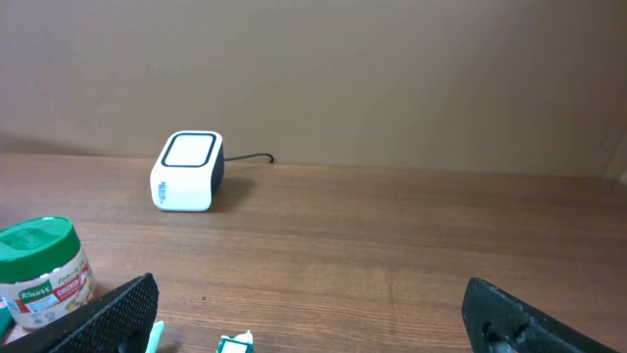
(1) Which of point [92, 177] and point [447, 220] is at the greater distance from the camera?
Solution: Point [92, 177]
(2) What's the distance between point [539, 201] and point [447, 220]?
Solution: 18.6 centimetres
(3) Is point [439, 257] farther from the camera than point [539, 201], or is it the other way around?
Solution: Point [539, 201]
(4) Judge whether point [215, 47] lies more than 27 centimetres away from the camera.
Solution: Yes
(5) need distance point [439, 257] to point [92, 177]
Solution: 59.2 centimetres
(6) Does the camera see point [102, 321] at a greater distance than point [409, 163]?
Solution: No
